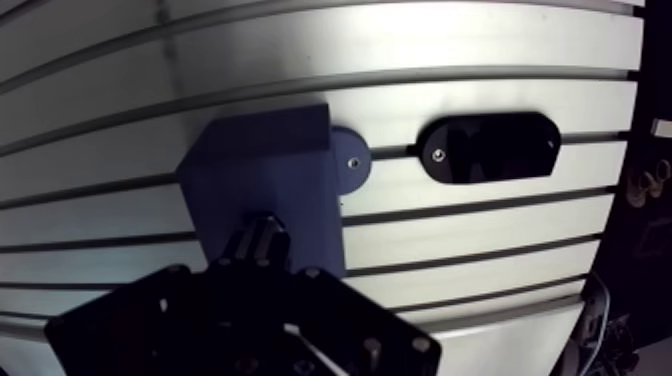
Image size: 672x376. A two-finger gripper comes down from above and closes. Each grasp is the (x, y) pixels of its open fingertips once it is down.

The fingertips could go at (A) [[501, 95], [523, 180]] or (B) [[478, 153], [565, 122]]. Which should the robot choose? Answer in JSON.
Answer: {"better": "A", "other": "finger_hits_object"}

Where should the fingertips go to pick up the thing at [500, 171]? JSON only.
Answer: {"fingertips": [[498, 184], [501, 97]]}

